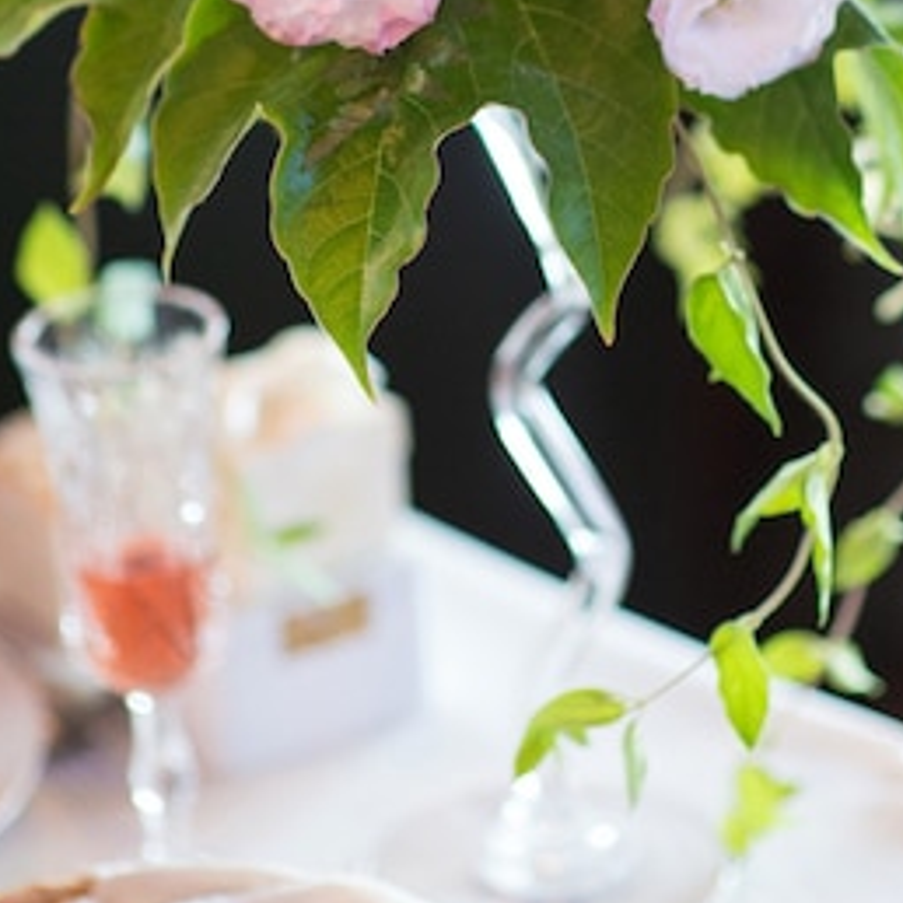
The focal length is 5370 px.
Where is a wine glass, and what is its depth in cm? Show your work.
Position in the image: (131, 502)
Edge pixels: (117, 264), (159, 859)
Apparent span = √((159 − 117)² + (859 − 264)²) = 596 px
Actual span ≈ 16.5 cm
Depth = focal length × actual span ÷ apparent span = 5370 × 16.5 ÷ 596 = 148.7 cm
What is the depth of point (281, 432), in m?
1.569
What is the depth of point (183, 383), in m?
1.495
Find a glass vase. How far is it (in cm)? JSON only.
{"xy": [558, 810], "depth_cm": 150.5}
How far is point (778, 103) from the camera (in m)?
1.367
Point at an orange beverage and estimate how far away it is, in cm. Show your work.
Position in the image: (145, 614)
Edge pixels: (134, 691), (152, 540)
Apparent span = √((152 − 134)² + (691 − 540)²) = 152 px
Actual span ≈ 4.2 cm
Depth = focal length × actual span ÷ apparent span = 5370 × 4.2 ÷ 152 = 148.4 cm
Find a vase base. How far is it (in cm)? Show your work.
Position in the image: (565, 887)
Edge pixels: (379, 862), (719, 894)
Apparent span = √((719 − 379)² + (894 − 862)²) = 342 px
Actual span ≈ 9.5 cm
Depth = focal length × actual span ÷ apparent span = 5370 × 9.5 ÷ 342 = 149.2 cm
